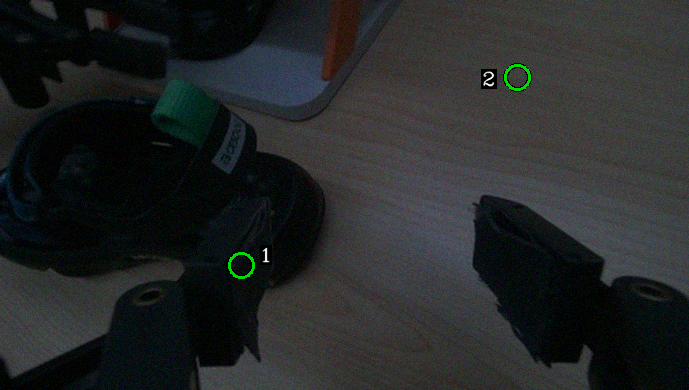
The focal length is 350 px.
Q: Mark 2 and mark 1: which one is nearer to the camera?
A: mark 1
